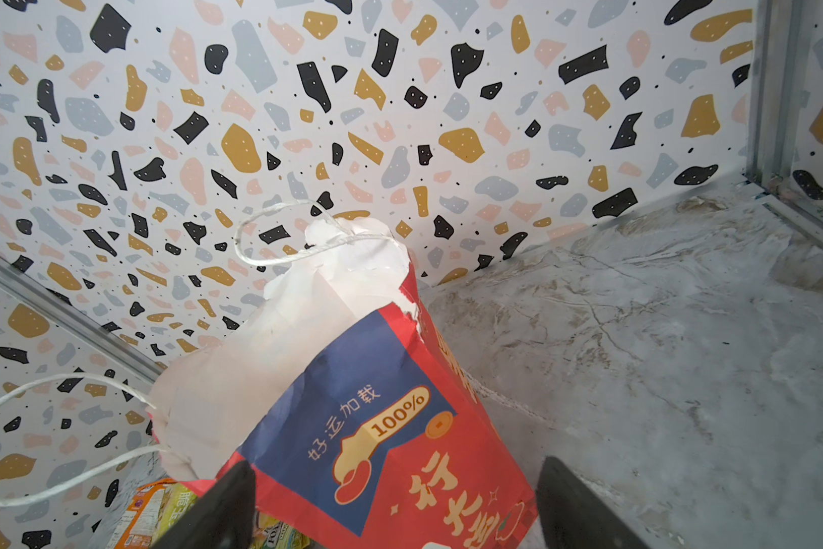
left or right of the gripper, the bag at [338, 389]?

Left

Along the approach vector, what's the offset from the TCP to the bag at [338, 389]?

0.07 m

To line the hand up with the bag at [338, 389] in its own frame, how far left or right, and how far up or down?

Left: 0.03 m, down: 0.04 m

